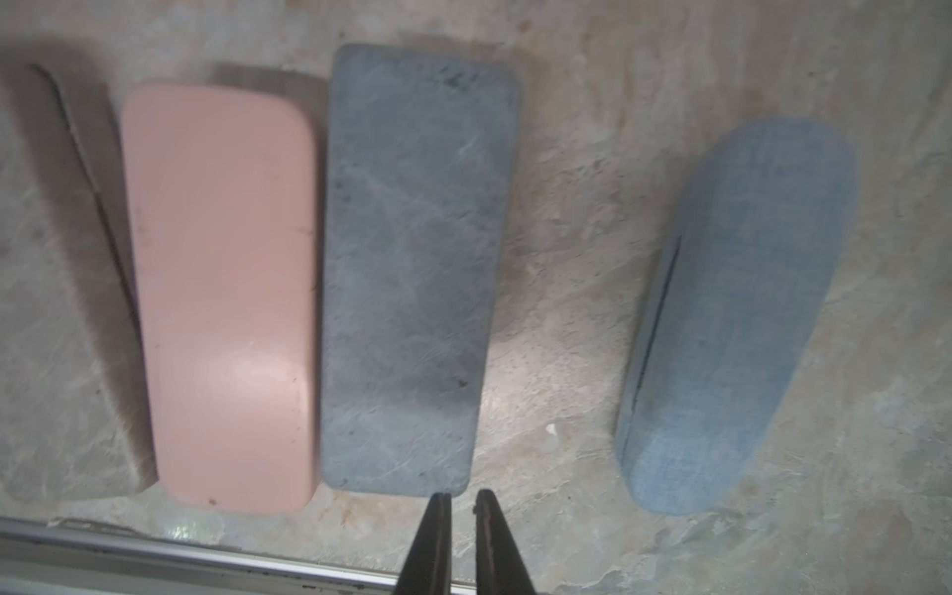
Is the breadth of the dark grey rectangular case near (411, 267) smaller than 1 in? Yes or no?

no

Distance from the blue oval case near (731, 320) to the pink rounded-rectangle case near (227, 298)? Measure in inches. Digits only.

7.8

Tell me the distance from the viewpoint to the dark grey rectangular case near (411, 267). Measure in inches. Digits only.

5.0

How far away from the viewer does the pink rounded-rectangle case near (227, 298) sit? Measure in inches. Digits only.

5.1

